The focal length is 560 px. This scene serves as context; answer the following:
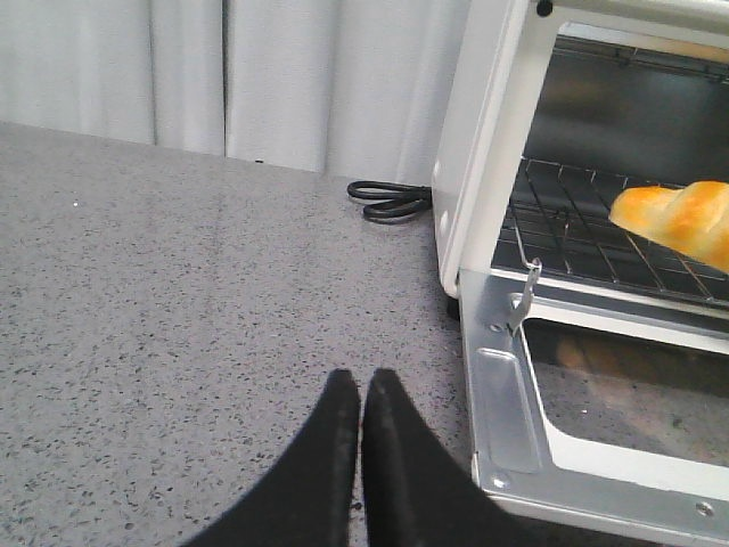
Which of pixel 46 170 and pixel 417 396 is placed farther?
pixel 46 170

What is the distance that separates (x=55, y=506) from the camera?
20.9 cm

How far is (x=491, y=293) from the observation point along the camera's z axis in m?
0.316

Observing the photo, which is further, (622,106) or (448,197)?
(622,106)

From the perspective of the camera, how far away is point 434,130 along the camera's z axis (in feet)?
1.883

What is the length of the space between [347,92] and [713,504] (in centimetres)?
46.4

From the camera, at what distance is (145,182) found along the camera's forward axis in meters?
0.500

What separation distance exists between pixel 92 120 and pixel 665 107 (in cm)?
55.1

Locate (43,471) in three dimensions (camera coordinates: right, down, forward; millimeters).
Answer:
(-126, 86, 222)

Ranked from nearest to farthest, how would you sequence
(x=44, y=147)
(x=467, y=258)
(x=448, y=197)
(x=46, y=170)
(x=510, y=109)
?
(x=510, y=109), (x=467, y=258), (x=448, y=197), (x=46, y=170), (x=44, y=147)

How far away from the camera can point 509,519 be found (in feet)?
0.218

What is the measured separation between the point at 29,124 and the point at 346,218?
1.196 feet

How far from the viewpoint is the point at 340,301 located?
14.39 inches

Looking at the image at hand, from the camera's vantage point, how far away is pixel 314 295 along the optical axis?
36.8 centimetres

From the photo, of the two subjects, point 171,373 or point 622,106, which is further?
point 622,106

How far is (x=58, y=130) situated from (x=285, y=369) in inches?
17.70

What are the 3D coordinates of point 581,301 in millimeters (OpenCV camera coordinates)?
(124, 29, 325)

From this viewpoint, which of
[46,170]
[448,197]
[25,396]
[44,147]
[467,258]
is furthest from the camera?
[44,147]

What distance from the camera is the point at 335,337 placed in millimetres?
328

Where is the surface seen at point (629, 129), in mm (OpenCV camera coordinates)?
(237, -109, 509)

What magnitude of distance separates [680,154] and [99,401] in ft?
1.648

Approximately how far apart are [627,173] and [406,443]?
0.507m

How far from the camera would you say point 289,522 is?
2.50 inches
